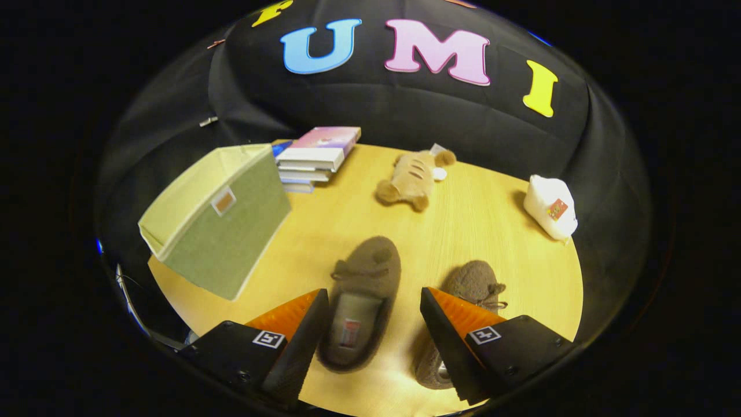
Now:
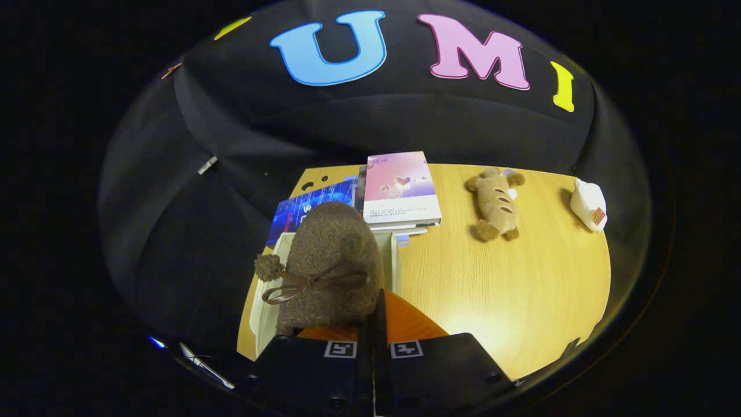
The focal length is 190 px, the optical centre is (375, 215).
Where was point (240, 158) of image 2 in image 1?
[234, 123]
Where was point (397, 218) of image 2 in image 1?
[300, 157]
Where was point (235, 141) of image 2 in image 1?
[235, 108]
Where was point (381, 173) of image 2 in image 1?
[315, 135]
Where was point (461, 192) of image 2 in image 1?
[387, 167]
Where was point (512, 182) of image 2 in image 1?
[439, 161]
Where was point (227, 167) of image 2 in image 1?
[222, 127]
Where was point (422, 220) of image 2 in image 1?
[318, 162]
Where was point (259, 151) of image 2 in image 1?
[249, 120]
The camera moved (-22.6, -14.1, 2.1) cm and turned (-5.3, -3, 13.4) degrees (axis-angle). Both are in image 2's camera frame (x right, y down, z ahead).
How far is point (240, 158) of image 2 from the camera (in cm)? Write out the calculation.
Same point in image 1: (234, 123)
Lens distortion: too large to triangulate
Estimated depth ≈ 63.6 cm
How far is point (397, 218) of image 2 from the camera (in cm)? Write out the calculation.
Same point in image 1: (300, 157)
Lens distortion: too large to triangulate
Estimated depth ≈ 36.4 cm
